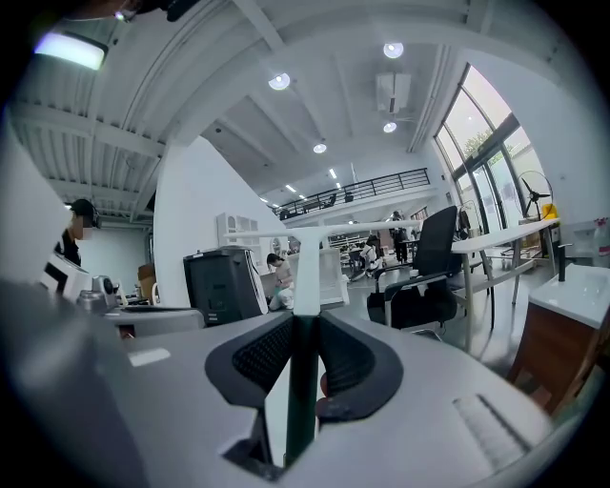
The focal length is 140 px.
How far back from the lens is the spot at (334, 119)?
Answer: Looking through the camera, the spot at (334, 119) is about 412.4 centimeters away.
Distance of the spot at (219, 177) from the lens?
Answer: The spot at (219, 177) appears at a camera distance of 260.3 centimeters.
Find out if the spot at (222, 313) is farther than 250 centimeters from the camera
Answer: No.
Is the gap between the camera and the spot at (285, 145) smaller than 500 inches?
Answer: Yes.
